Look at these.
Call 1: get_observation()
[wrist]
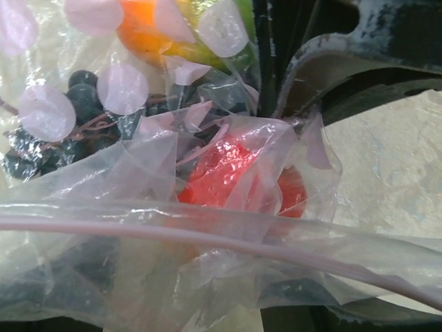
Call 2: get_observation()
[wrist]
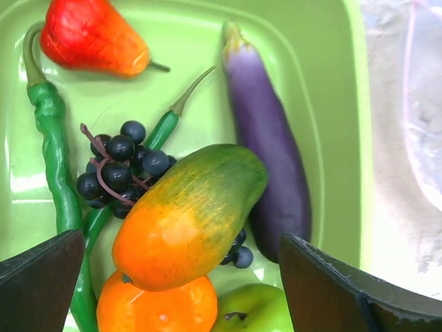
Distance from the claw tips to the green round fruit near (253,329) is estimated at 11.5 centimeters.
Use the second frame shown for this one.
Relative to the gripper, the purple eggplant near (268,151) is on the right.
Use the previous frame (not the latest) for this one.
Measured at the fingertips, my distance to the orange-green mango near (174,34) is 9.8 centimeters.
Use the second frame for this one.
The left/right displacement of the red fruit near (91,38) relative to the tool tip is 6.2 centimeters to the left.
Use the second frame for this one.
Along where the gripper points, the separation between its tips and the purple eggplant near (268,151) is 10.2 centimeters.
